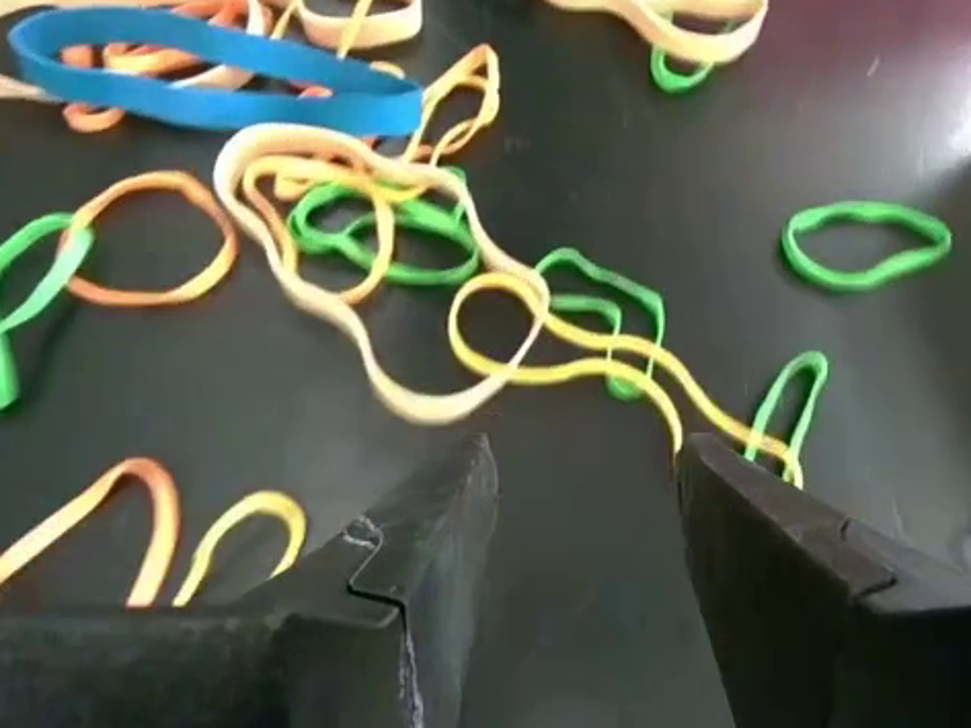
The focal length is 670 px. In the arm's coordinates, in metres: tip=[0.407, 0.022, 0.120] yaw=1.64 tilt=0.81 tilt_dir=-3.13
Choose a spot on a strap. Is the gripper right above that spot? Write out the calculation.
Strap: pixel (374, 105)
Where the gripper would land: (538, 570)
Error right in the image ~ -0.066 m
Error up in the image ~ 0.163 m
Image right, in the arm's axes = (cos(yaw), sin(yaw)) = (cos(1.64), sin(1.64)) = (-0.069, 0.998)
Image up, in the arm's axes = (-sin(yaw), cos(yaw)) = (-0.998, -0.069)
Move = error right * image right + error up * image up = -0.066 * (-0.069, 0.998) + 0.163 * (-0.998, -0.069) = (-0.158, -0.077) m
Goal = tip + move = (0.407, 0.022) + (-0.158, -0.077) = (0.249, -0.055) m
Length of the move = sqrt((-0.158)**2 + (-0.077)**2) = 0.176 m
Lined up (within 0.02 m)? 0.176 >= 0.02, so no
